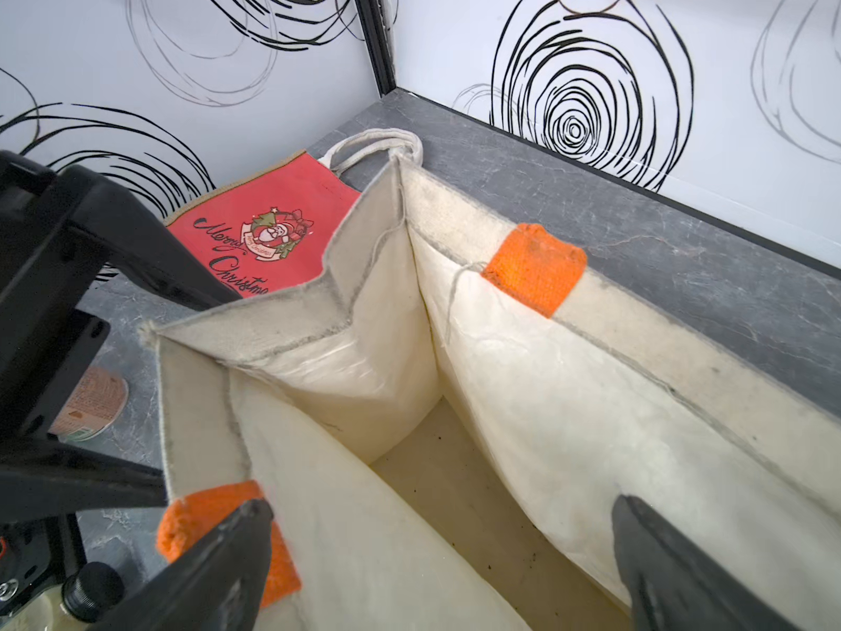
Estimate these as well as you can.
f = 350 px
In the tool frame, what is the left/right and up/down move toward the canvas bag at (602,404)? 7.3 centimetres to the right; 2.1 centimetres down
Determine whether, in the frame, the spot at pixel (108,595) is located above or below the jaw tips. below
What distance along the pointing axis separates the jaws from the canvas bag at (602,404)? ~6.8 centimetres
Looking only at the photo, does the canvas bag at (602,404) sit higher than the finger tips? yes
